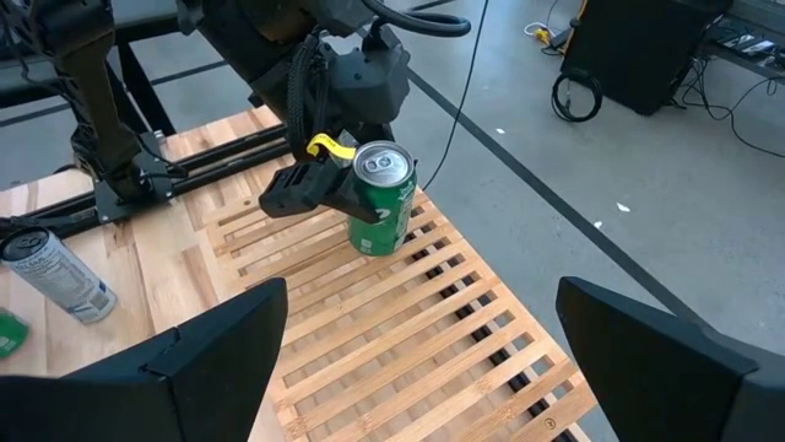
Ignoring sideways offset, the green can @ <383, 199> is ahead of the fingertips along the gripper's axis by 0.248 m.
Compared with the fingertips, the green can @ <383, 199> sits off to the side by 0.017 m to the left.
